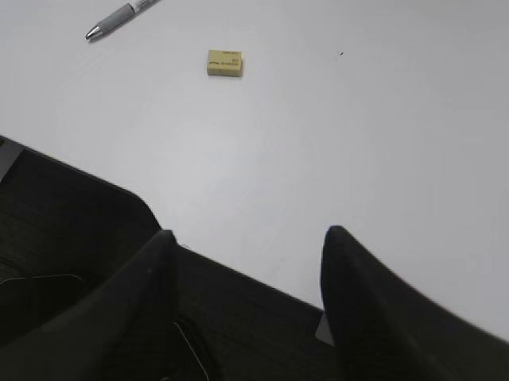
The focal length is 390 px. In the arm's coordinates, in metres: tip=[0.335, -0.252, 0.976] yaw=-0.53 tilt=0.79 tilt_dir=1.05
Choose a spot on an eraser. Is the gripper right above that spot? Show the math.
Eraser: pixel (223, 63)
Spot straight below the gripper: (249, 318)
Offset right in the image ≈ -0.023 m
Offset up in the image ≈ 0.210 m
Image right, in the arm's axes = (cos(yaw), sin(yaw)) = (cos(-0.53), sin(-0.53)) = (0.863, -0.506)
Image up, in the arm's axes = (-sin(yaw), cos(yaw)) = (0.506, 0.863)
Move = offset right × image right + offset up × image up = -0.023 × (0.863, -0.506) + 0.210 × (0.506, 0.863) = (0.086, 0.193) m
New position = tip + move = (0.335, -0.252) + (0.086, 0.193) = (0.421, -0.059) m
Length of the move = √(0.086² + 0.193²) = 0.211 m
Lined up (within 0.02 m)? 0.211 ≥ 0.02, so no
